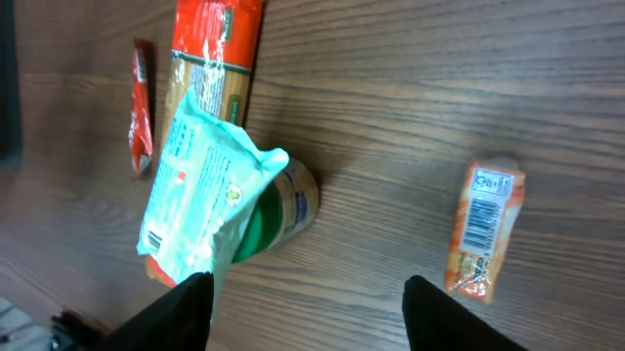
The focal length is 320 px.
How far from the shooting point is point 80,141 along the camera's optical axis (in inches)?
16.63

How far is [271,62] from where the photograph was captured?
0.885 ft

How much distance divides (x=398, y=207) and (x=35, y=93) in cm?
54.2

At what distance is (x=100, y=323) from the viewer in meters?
0.456

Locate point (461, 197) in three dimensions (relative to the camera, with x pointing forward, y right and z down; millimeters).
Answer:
(171, 82, 13)

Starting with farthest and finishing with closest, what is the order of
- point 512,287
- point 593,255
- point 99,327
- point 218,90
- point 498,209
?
1. point 99,327
2. point 218,90
3. point 512,287
4. point 593,255
5. point 498,209

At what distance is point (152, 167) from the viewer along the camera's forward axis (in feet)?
1.172

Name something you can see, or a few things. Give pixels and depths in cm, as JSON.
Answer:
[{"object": "small orange box", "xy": [484, 232], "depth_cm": 16.2}, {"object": "red stick", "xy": [142, 102], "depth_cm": 33.1}, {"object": "long orange package", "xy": [212, 54], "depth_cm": 25.6}, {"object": "teal packet", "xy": [200, 185], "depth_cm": 17.6}]

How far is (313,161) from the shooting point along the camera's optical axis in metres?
0.262

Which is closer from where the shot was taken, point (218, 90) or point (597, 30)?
point (597, 30)

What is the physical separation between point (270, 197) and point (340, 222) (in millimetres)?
81

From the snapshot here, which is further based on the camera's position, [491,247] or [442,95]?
[442,95]

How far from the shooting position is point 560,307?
0.640 ft

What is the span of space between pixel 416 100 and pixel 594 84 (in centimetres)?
9.6

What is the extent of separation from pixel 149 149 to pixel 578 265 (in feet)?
1.267

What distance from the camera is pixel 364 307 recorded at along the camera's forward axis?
257mm

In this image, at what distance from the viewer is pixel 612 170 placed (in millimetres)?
176

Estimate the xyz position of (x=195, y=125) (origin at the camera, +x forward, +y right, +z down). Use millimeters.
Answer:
(175, -63, -27)
